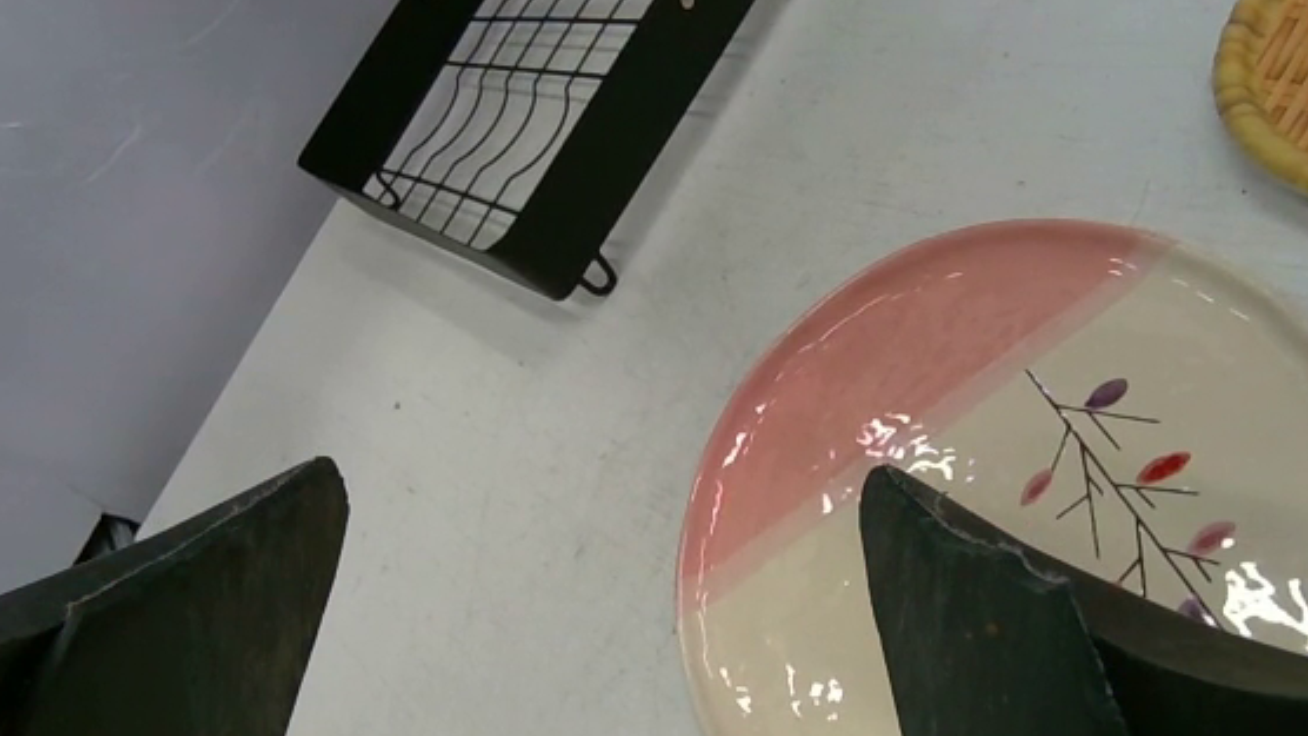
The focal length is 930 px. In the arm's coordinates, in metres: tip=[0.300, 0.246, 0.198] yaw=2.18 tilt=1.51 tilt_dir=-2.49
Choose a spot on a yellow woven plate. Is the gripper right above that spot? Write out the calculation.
Yellow woven plate: pixel (1304, 52)
Where the gripper would land: (1007, 724)
Gap right in the image ≈ 0.139 m
Gap up in the image ≈ 0.165 m
Image right, in the arm's axes = (cos(yaw), sin(yaw)) = (cos(2.18), sin(2.18)) = (-0.572, 0.820)
Image up, in the arm's axes = (-sin(yaw), cos(yaw)) = (-0.820, -0.572)
Move = gap right · image right + gap up · image up = 0.139 · (-0.572, 0.820) + 0.165 · (-0.820, -0.572) = (-0.215, 0.020) m
Target = tip + move = (0.300, 0.246) + (-0.215, 0.020) = (0.085, 0.266) m
Distance to move = √((-0.215)² + 0.020²) = 0.216 m
Lined up (within 0.02 m)? 0.216 ≥ 0.02, so no
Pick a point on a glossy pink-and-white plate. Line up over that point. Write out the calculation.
Glossy pink-and-white plate: pixel (1090, 382)
Where the gripper would land: (1007, 724)
Gap right in the image ≈ 0.054 m
Gap up in the image ≈ 0.083 m
Image right, in the arm's axes = (cos(yaw), sin(yaw)) = (cos(2.18), sin(2.18)) = (-0.572, 0.820)
Image up, in the arm's axes = (-sin(yaw), cos(yaw)) = (-0.820, -0.572)
Move = gap right · image right + gap up · image up = 0.054 · (-0.572, 0.820) + 0.083 · (-0.820, -0.572) = (-0.099, -0.003) m
Target = tip + move = (0.300, 0.246) + (-0.099, -0.003) = (0.201, 0.243) m
Distance to move = √((-0.099)² + (-0.003)²) = 0.099 m
Lined up before the move (within 0.02 m)? 0.099 ≥ 0.02, so no
